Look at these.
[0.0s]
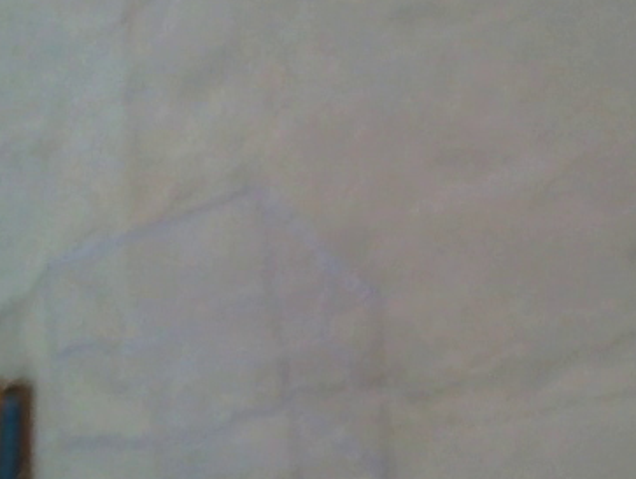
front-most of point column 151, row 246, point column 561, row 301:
point column 561, row 301
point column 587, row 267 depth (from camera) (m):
0.213
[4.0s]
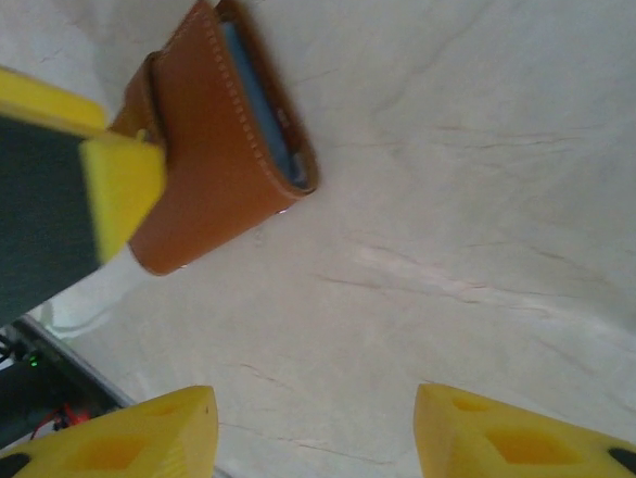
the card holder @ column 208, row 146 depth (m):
0.147
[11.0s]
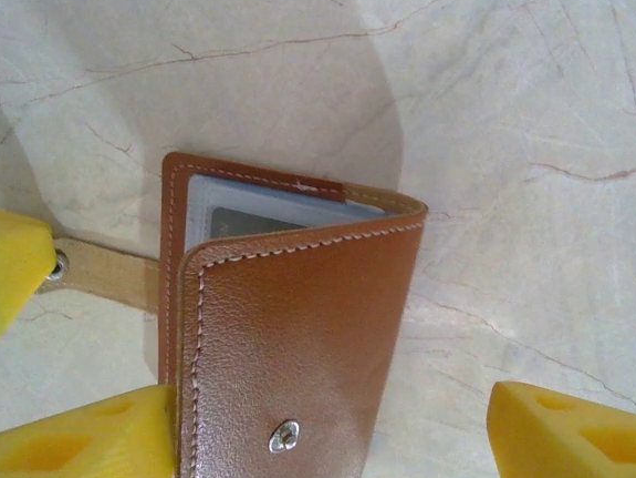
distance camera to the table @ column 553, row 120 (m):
0.115
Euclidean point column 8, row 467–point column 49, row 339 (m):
0.136
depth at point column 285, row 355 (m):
0.094
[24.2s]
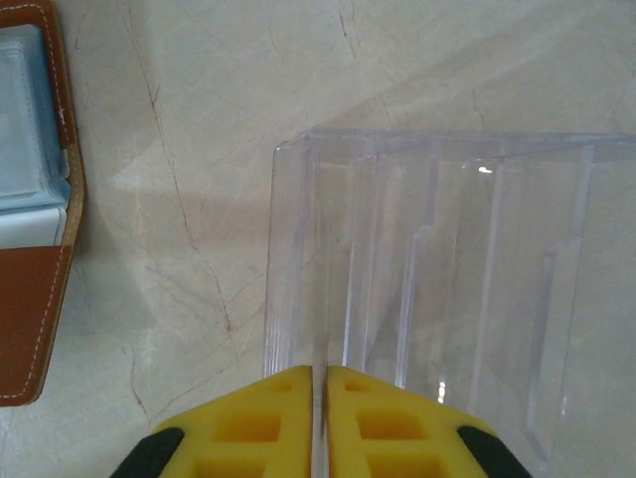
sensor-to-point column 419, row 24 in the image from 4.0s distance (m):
0.117
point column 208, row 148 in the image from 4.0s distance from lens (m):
0.148
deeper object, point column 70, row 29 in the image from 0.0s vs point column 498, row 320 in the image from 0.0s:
point column 70, row 29 in the image from 0.0s
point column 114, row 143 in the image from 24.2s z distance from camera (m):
0.159
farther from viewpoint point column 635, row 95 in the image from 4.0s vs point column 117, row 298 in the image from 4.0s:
point column 117, row 298 in the image from 4.0s
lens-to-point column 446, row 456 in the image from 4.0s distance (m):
0.072
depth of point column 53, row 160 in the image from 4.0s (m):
0.099
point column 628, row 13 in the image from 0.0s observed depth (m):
0.232
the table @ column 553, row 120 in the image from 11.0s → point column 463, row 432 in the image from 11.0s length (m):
0.107
